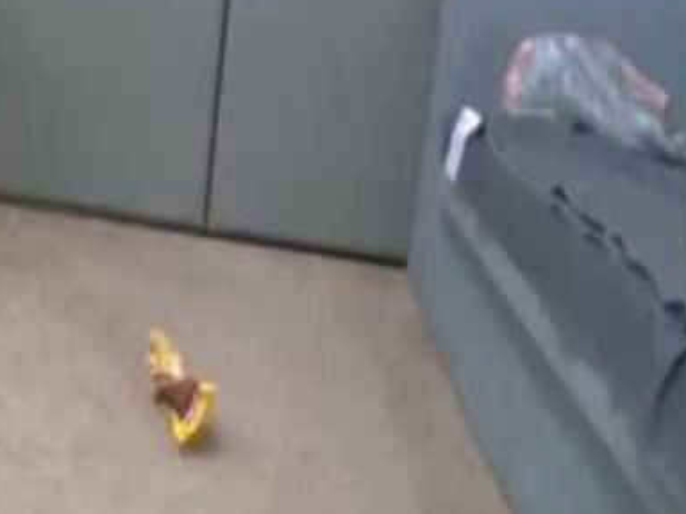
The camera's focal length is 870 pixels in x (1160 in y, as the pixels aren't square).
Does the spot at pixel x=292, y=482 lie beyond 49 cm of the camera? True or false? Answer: true
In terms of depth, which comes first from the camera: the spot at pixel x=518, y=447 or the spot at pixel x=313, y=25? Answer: the spot at pixel x=518, y=447
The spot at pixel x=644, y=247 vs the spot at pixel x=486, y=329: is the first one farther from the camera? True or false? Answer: false
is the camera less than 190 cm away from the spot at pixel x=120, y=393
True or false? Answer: true
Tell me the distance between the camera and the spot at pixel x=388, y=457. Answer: 115 cm
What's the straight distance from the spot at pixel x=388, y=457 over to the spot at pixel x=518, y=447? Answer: 16 cm
